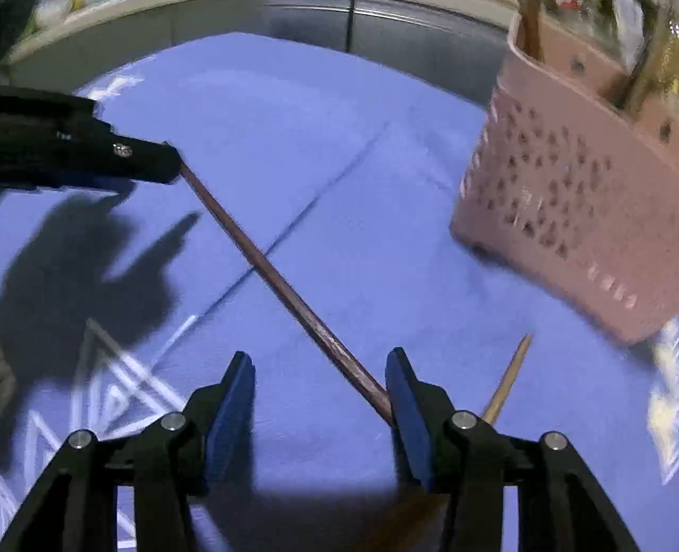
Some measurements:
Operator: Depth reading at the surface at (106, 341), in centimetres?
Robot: Looks like 12.9 centimeters.
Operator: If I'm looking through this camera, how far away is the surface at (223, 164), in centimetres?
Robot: 19.9 centimeters from the camera.
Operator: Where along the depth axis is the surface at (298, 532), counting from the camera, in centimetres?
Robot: About 9.6 centimeters.
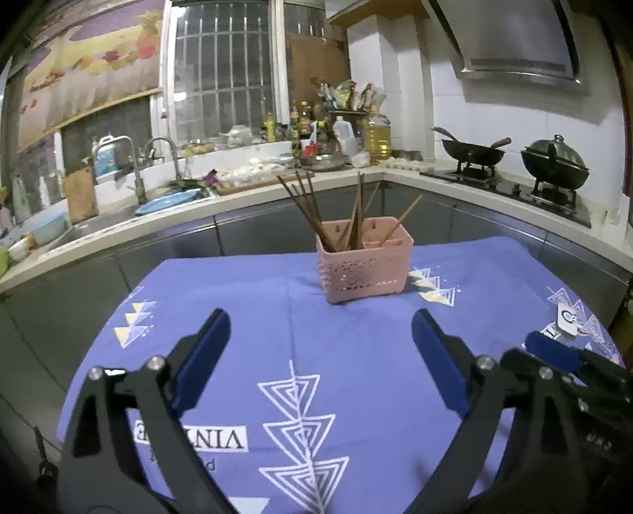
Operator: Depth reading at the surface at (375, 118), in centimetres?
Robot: Looks like 115.3 centimeters.
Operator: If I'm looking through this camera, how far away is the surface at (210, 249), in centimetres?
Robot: 78.2 centimeters from the camera.
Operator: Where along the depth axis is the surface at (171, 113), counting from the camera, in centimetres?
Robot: About 103.2 centimeters.
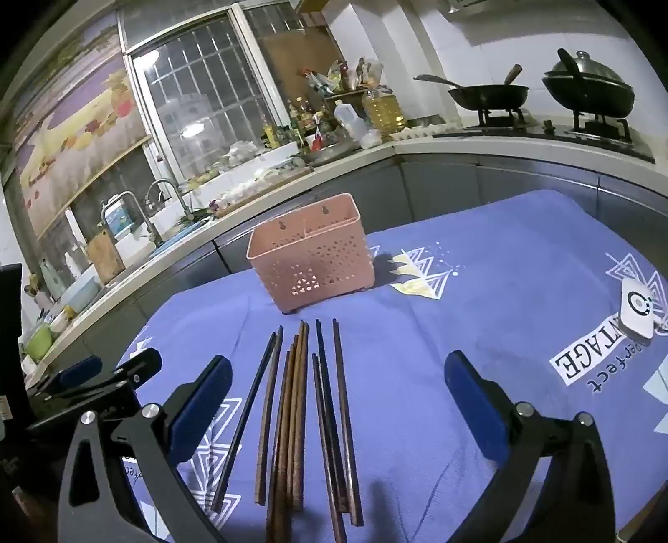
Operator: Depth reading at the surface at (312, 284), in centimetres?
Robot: Looks like 36.3 centimeters.
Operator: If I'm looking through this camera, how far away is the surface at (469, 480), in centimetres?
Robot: 13.2 centimeters from the camera.
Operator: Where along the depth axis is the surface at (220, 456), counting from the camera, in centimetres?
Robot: About 21.3 centimeters.
